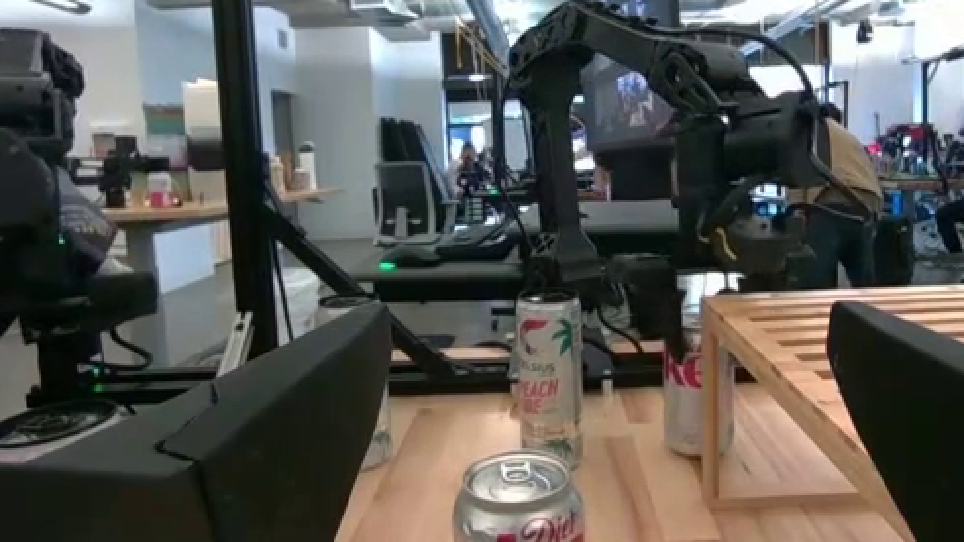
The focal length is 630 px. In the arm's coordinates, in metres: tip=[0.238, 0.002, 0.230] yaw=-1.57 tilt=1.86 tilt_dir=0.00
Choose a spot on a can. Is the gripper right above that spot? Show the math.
Can: pixel (515, 517)
Where the gripper would land: below the image
Error right in the image ≈ -0.031 m
Error up in the image ≈ 0.174 m
Image right, in the arm's axes = (cos(yaw), sin(yaw)) = (cos(-1.57), sin(-1.57)) = (0.001, -1.000)
Image up, in the arm's axes = (-sin(yaw), cos(yaw)) = (1.000, 0.001)
Move = error right × image right + error up × image up = -0.031 × (0.001, -1.000) + 0.174 × (1.000, 0.001) = (0.174, 0.031) m
Goal = tip + move = (0.238, 0.002) + (0.174, 0.031) = (0.412, 0.033) m
Distance to move = √(0.174² + 0.031²) = 0.177 m
Lined up (within 0.02 m)? 0.177 ≥ 0.02, so no
